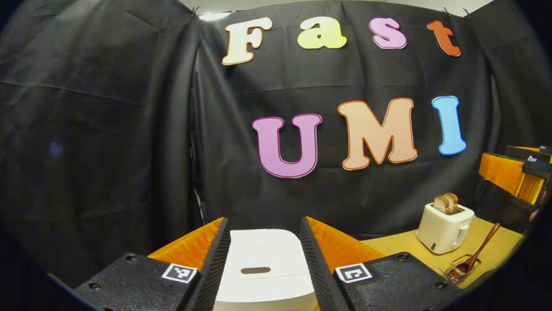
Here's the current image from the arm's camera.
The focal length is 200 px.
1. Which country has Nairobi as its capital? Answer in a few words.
Kenya
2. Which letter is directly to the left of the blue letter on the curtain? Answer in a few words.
An orange letter M
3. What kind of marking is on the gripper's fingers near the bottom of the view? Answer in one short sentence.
Each side has a square black-and-white tag marker on it.
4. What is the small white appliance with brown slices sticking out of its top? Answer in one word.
Toaster
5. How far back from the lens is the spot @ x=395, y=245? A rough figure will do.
549 millimeters
